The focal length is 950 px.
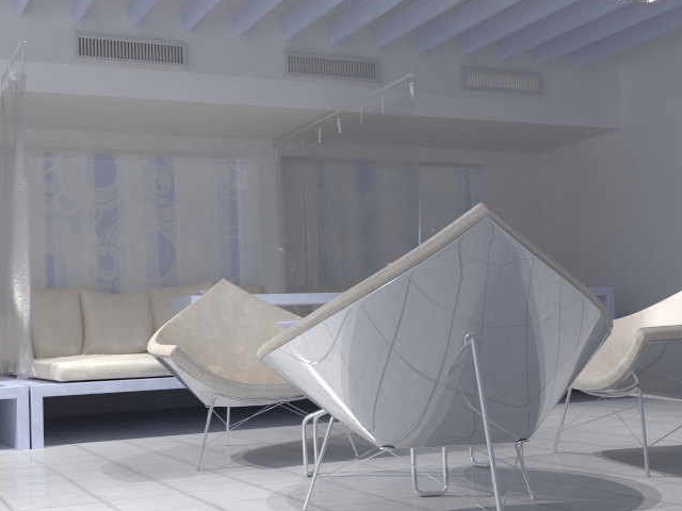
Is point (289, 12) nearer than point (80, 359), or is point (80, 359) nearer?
point (80, 359)

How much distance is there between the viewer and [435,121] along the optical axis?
6.99 m

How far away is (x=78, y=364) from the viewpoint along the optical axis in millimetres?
4508

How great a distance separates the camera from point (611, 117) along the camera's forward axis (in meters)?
7.59

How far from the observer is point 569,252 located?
8.17 metres

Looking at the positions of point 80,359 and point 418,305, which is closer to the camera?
point 418,305

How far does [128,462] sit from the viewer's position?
3.77 m

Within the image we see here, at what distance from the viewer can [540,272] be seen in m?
2.12

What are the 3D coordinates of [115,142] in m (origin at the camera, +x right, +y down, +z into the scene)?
(-1.63, -0.82, 6.74)

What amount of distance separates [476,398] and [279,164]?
5.13 metres

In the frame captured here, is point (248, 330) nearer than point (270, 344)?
No

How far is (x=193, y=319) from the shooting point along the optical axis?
4061 mm

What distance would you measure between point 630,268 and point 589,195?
747 mm

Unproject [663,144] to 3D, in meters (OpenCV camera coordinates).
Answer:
(2.39, -0.83, 7.27)

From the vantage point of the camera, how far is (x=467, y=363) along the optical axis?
218 cm

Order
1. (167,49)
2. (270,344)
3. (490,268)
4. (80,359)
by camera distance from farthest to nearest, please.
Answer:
(167,49)
(80,359)
(270,344)
(490,268)

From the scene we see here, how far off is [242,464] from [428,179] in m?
4.95

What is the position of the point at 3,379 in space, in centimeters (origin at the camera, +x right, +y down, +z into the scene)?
(-195, 72, 532)

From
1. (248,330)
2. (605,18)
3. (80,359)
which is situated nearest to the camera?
(248,330)

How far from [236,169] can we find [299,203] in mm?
755

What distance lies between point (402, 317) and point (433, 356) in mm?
123

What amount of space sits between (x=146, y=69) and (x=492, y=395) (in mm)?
4223

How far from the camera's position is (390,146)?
18.8 ft
